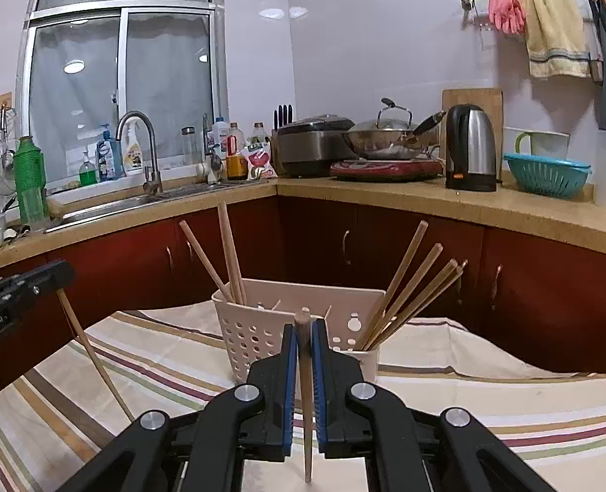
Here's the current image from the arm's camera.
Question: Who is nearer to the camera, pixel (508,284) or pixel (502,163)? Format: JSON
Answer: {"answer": "pixel (508,284)"}

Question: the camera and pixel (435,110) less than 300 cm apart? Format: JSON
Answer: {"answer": true}

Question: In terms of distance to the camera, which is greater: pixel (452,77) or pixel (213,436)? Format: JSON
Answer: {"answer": "pixel (452,77)"}

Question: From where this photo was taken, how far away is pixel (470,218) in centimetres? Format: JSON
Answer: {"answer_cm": 54}

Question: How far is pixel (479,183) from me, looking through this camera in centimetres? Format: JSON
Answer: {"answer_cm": 66}

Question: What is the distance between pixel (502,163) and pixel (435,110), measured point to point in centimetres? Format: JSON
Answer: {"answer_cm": 36}

